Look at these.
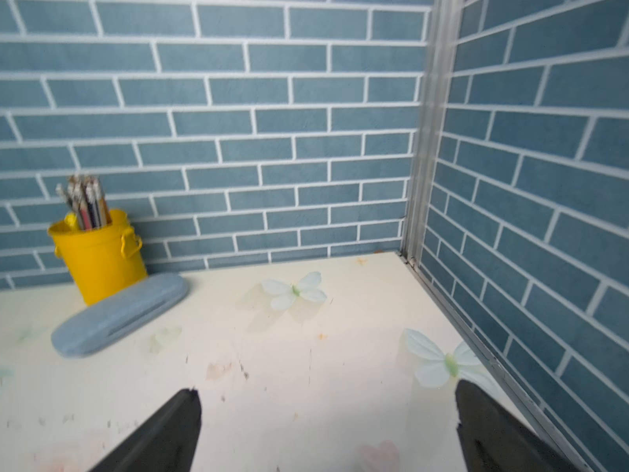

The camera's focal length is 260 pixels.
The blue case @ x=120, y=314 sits 36 cm from the camera.
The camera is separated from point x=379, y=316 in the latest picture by 39 cm.
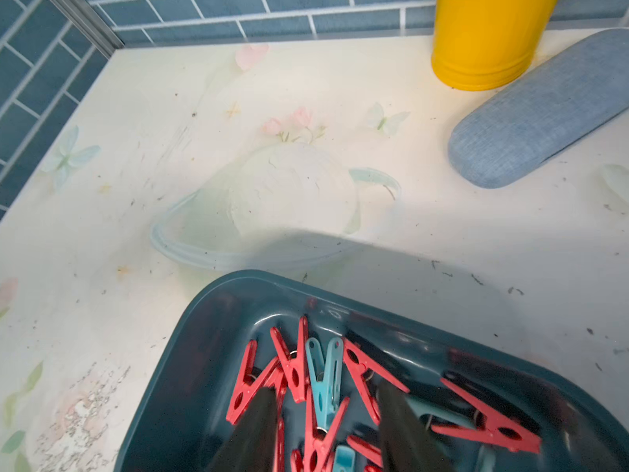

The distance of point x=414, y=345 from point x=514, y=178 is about 14 cm.
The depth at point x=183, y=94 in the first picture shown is 42 cm.
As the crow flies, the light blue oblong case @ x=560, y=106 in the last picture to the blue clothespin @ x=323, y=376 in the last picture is 25 cm.
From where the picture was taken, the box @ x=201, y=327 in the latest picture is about 19 cm away.
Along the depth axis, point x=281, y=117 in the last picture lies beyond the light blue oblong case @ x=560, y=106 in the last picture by 14 cm.
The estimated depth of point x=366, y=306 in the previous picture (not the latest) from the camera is 41 cm.
